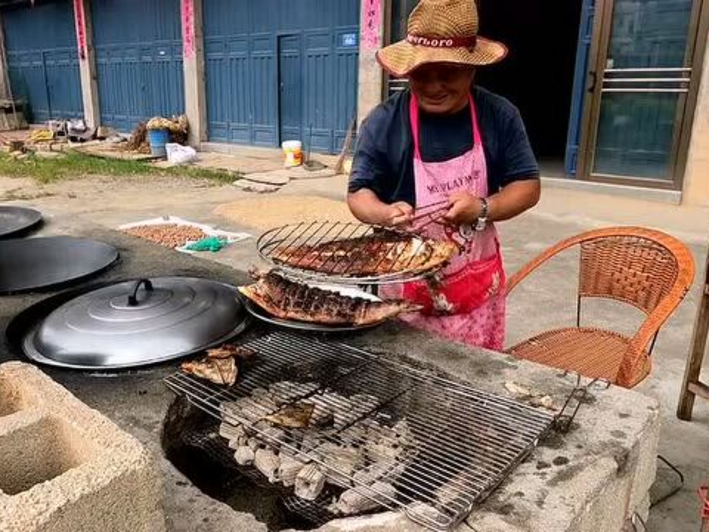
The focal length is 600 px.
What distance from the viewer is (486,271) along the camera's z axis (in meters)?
2.54

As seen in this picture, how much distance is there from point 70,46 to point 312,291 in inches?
693

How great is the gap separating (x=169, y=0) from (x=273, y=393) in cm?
1404

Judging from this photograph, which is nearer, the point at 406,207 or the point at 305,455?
the point at 305,455

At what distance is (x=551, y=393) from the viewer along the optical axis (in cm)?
188

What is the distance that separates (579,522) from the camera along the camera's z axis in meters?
1.39

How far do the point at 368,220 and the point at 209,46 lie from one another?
488 inches

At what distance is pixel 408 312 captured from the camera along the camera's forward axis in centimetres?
239

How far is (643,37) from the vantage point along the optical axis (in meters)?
8.05

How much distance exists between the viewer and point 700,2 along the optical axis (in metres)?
7.45

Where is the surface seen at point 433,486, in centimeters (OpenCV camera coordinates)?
(19, 53, 144)

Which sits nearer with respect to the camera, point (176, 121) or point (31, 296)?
point (31, 296)

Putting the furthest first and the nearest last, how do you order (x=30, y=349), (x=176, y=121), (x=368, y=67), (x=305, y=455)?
(x=176, y=121) → (x=368, y=67) → (x=30, y=349) → (x=305, y=455)

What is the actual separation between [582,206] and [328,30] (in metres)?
5.97

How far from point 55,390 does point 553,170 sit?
34.6 feet

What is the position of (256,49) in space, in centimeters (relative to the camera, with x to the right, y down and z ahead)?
(-208, -458, 1254)

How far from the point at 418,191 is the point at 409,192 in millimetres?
79

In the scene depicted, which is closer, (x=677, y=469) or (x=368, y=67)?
(x=677, y=469)

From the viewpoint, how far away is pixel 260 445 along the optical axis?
1.72 meters

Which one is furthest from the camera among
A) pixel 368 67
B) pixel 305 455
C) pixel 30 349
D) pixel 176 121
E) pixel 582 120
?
pixel 176 121

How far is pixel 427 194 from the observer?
8.11 feet

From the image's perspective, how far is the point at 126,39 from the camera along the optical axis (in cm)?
1502

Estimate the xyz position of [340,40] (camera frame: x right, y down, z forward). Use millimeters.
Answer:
(-267, -4211, 11132)
